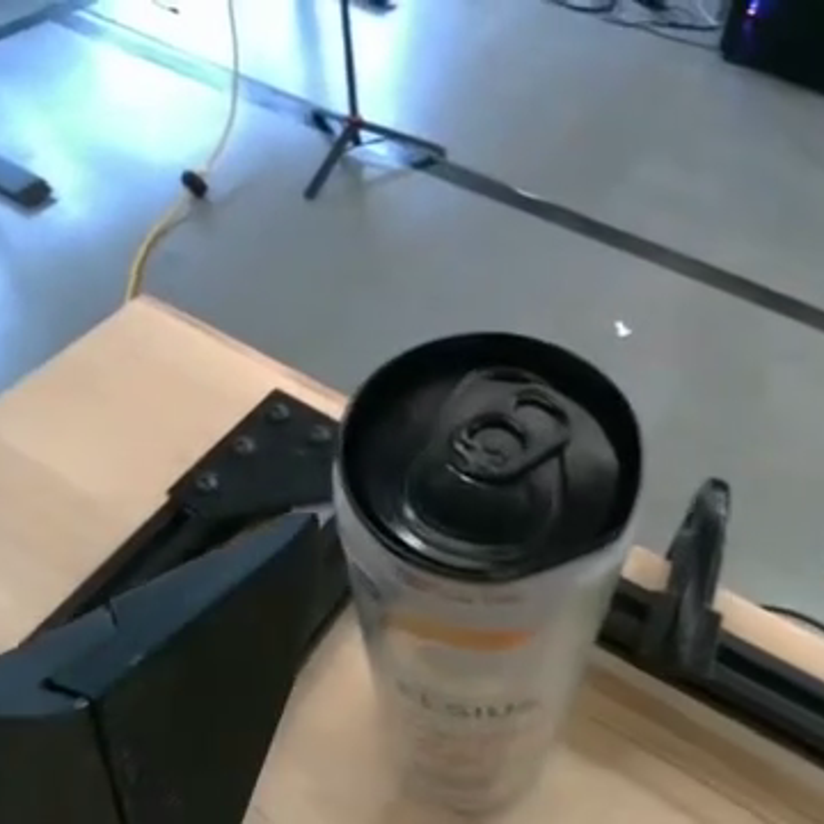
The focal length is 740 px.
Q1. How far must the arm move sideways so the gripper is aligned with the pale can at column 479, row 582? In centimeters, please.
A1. I'd say 1.6 cm to the left.

